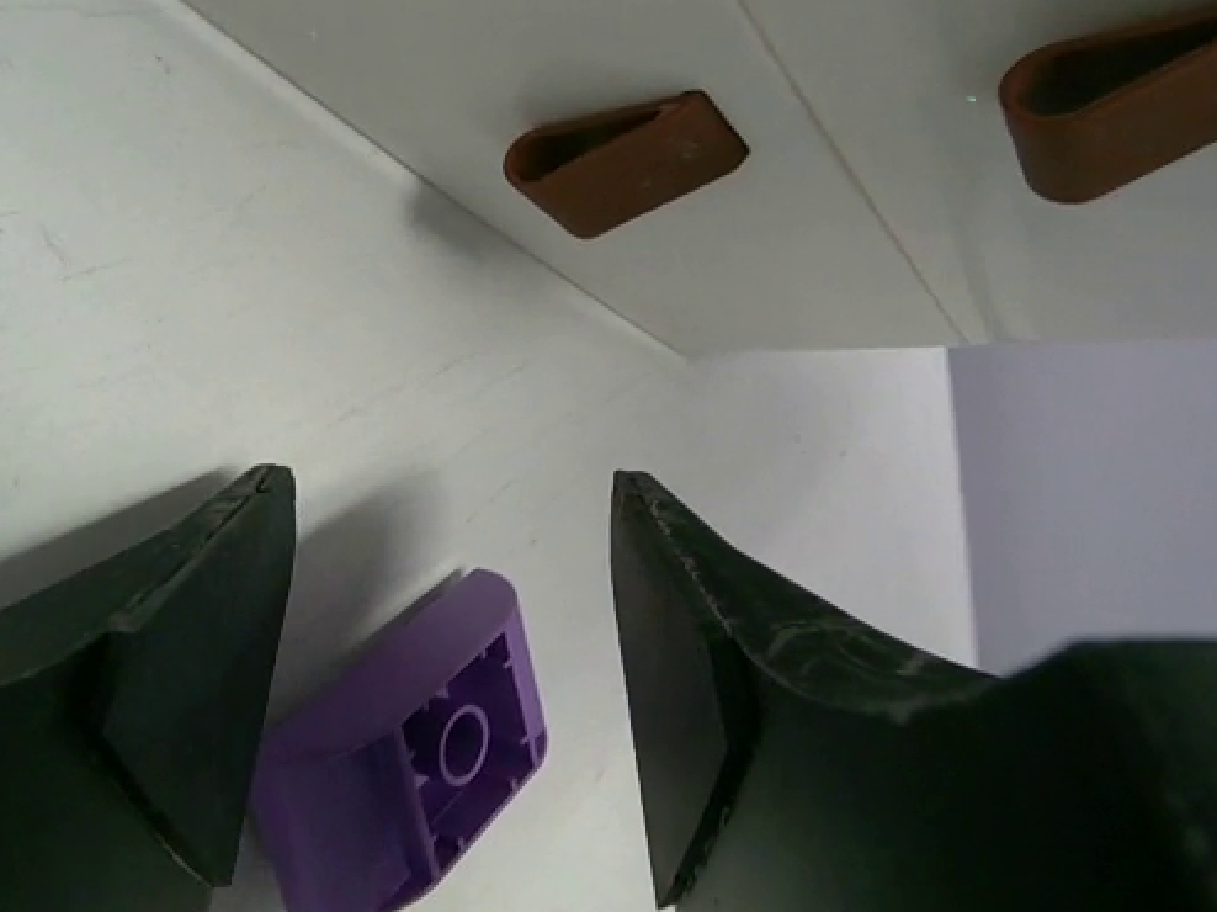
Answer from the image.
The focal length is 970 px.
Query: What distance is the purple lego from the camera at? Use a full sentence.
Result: The purple lego appears at a camera distance of 14.6 centimeters.
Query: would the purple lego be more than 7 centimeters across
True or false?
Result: False.
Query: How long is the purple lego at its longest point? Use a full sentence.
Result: The longest visible dimension of the purple lego is 5.5 centimeters.
